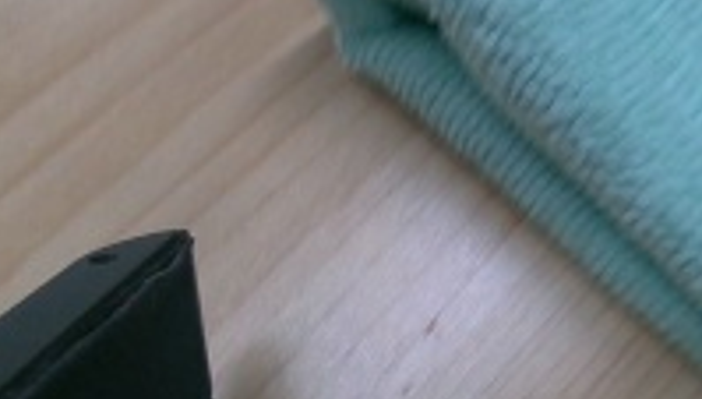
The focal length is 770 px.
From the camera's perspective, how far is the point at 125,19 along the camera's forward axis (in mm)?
147

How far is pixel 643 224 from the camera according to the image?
0.307 feet

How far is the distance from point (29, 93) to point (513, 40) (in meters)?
0.085

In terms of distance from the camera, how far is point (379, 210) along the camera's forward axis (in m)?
0.123

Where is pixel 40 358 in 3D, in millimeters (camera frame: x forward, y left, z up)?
(70, 26, -14)

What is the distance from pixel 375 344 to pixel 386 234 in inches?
0.70

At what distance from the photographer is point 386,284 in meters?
0.117

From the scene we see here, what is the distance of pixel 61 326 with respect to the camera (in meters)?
0.074

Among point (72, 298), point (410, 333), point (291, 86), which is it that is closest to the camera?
point (72, 298)

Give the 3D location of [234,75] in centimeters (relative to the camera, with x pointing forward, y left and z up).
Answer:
(13.8, 1.9, 2.0)

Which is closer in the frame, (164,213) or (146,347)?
(146,347)

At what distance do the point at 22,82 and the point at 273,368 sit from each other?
6.8cm

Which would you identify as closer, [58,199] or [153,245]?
[153,245]

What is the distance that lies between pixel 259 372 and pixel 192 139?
0.042 metres

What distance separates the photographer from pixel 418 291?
0.115 meters

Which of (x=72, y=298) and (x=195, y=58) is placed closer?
(x=72, y=298)

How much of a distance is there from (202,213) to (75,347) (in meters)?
0.054

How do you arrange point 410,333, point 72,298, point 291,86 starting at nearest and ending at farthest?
point 72,298 → point 410,333 → point 291,86

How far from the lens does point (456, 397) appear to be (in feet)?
0.350

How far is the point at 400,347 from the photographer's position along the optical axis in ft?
0.366

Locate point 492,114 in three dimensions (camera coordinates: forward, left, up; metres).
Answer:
(0.115, -0.021, 0.013)

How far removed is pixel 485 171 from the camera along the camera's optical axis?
0.398ft
